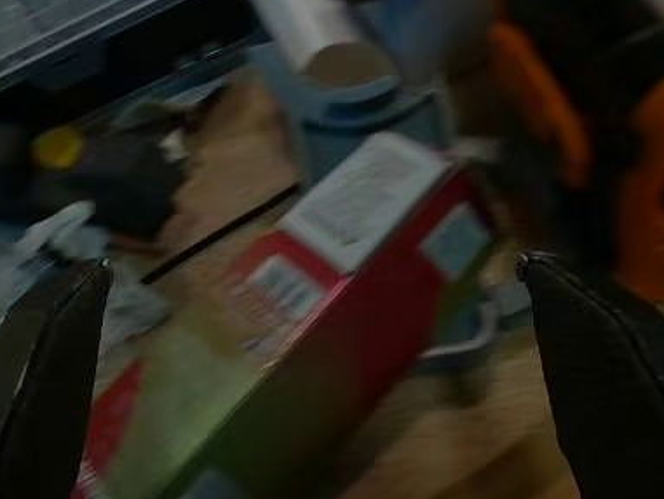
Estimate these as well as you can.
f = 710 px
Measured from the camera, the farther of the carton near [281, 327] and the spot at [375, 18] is the spot at [375, 18].
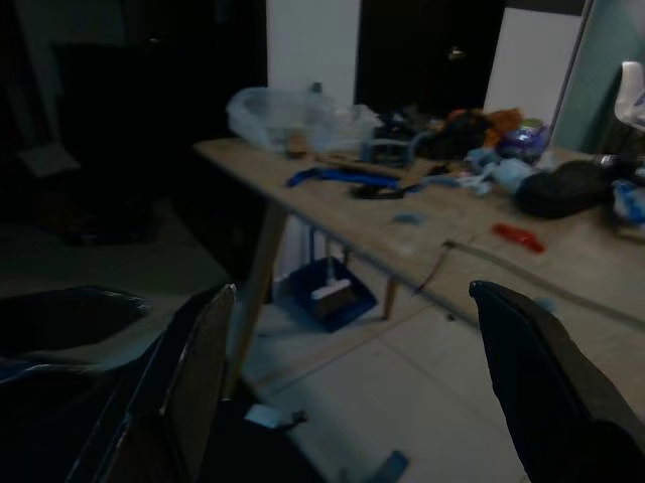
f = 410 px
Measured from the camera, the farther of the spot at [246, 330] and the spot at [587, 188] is the spot at [246, 330].
